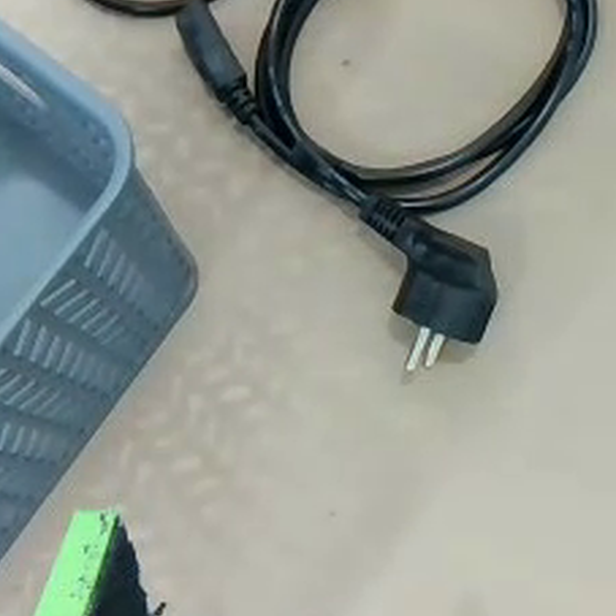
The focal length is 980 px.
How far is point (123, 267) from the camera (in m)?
0.315
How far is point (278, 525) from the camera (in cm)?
36.6
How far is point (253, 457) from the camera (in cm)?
37.5
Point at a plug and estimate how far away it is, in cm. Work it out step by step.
Location: (449, 291)
Edge pixels: (398, 296), (494, 280)
Span in pixels = √((494 − 398)² + (296 − 280)²) = 97 px
True span ≈ 3.6 cm
Depth = focal length × true span / span in pixels = 980 × 3.6 / 97 = 36.4 cm
